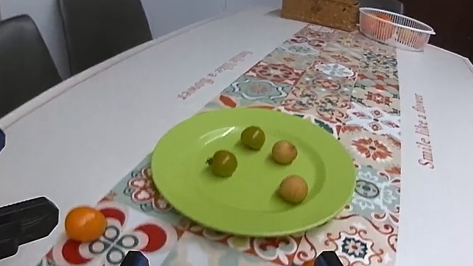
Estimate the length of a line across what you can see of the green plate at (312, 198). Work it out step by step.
Real span ≈ 21.4 cm
Opposite edges: (150, 166), (355, 179)
Apparent span = √((355 − 150)² + (179 − 166)²) = 205 px
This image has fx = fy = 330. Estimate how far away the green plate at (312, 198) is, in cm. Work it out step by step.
Depth = focal length × real span ÷ apparent span = 330 × 21.4 ÷ 205 = 34.4 cm
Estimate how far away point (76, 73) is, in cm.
98.7
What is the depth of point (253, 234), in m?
0.269
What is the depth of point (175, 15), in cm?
154.8
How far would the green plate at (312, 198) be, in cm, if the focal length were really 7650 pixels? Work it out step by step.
Depth = focal length × real span ÷ apparent span = 7650 × 21.4 ÷ 205 = 798.6 cm
